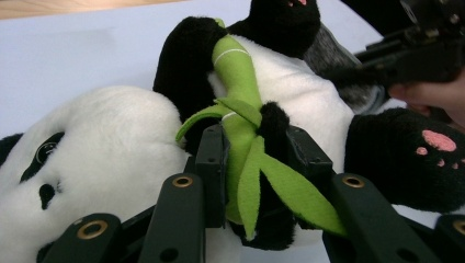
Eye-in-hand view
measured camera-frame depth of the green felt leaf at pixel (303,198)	74 millimeters
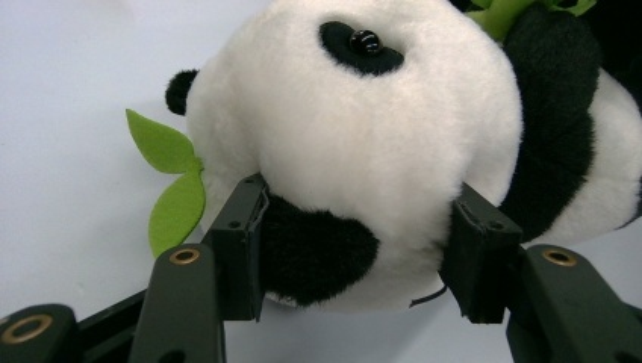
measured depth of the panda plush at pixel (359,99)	111 millimeters
